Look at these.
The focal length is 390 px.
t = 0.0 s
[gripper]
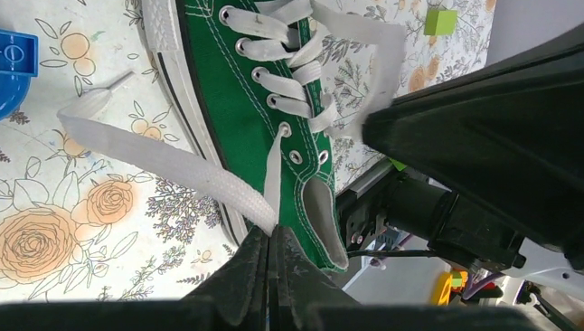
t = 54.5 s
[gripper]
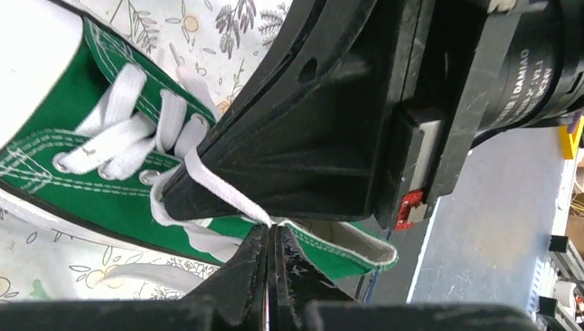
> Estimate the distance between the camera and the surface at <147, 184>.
6.8 inches
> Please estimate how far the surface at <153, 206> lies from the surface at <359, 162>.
3.2 inches
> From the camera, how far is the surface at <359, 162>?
5.6 inches
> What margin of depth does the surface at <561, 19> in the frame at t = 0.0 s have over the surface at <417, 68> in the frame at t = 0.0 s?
4.1 inches
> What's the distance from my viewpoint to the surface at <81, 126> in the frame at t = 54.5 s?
6.5 inches
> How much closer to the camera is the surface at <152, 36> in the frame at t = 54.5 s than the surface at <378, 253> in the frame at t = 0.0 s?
11.0 inches
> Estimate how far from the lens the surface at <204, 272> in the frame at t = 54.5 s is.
9.3 inches
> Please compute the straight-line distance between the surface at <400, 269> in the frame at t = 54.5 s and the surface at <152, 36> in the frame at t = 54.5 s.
11.6 inches
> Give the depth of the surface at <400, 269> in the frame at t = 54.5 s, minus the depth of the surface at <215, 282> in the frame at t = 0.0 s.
11.3 inches
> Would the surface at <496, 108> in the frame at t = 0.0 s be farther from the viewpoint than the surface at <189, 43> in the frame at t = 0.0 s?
No
